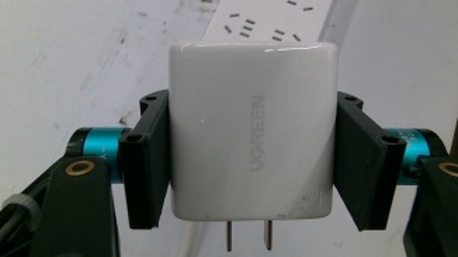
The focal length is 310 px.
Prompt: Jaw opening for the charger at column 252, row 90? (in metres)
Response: 0.049 metres

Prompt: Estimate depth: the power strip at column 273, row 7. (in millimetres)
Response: 250 millimetres

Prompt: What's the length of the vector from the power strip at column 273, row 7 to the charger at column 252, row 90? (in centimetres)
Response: 18.3 centimetres

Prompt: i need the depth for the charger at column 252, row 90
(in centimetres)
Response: 8.9 centimetres

